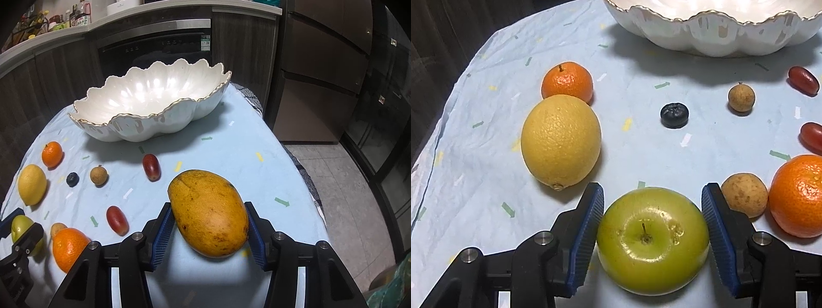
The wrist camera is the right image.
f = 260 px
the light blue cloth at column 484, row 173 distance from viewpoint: 17.8 centimeters
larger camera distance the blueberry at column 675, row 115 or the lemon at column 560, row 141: the blueberry
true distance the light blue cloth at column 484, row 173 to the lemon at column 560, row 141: 9.8 centimeters
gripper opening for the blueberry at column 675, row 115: 2.1 centimeters
